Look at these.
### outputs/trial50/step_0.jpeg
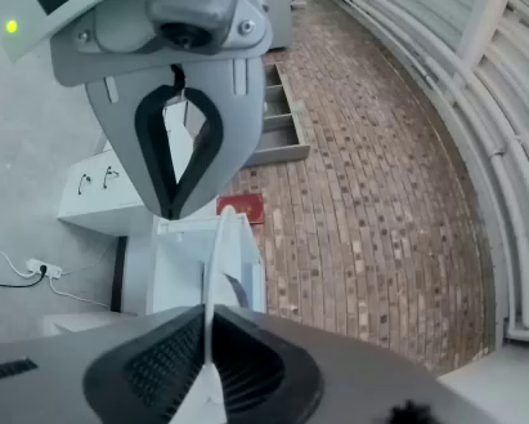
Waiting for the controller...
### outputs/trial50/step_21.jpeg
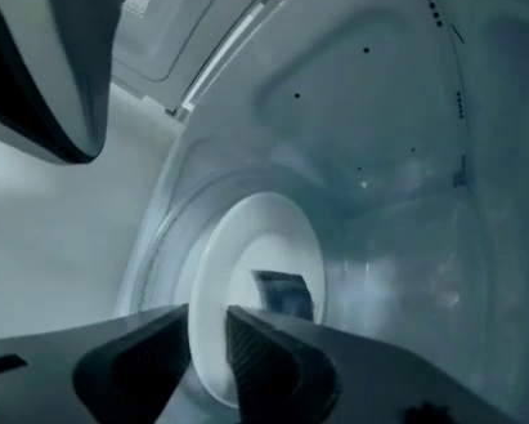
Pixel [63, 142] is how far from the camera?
44 mm
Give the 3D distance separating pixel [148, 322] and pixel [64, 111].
86 mm
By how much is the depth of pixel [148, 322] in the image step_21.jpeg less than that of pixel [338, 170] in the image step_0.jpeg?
1072 mm
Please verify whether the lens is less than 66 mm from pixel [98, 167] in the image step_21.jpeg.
no
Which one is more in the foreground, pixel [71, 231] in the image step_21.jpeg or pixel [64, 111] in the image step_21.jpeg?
pixel [64, 111] in the image step_21.jpeg
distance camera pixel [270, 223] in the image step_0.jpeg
1071 mm
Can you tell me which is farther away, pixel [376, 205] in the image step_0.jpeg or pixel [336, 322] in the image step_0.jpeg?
pixel [376, 205] in the image step_0.jpeg
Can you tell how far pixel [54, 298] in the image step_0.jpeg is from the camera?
532 mm
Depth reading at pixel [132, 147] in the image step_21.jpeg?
128 mm
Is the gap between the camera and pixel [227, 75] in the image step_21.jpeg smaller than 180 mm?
yes
